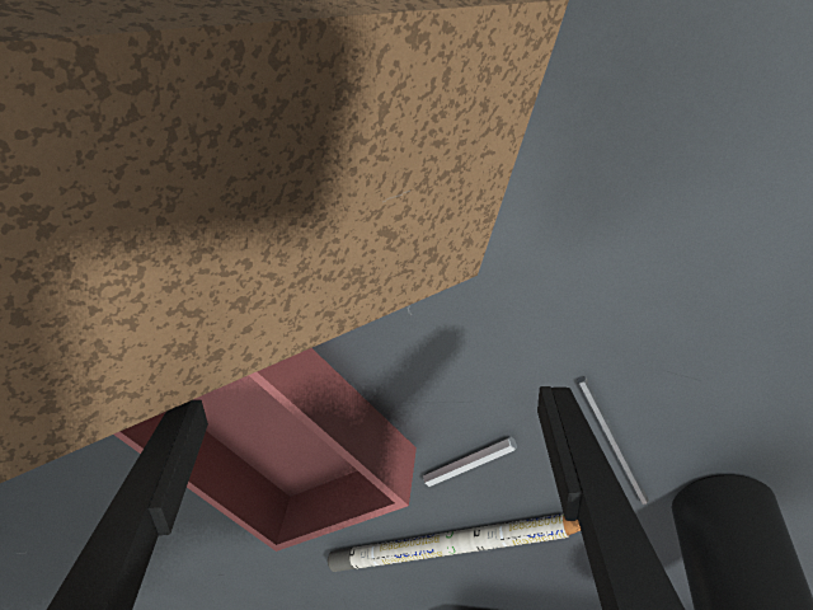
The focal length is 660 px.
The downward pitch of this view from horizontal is 50°.
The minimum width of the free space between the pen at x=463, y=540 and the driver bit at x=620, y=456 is 14mm.
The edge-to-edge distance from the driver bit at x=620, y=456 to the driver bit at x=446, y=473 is 27mm.
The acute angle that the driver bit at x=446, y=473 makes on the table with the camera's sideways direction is 41°.
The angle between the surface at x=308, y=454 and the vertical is 90°.
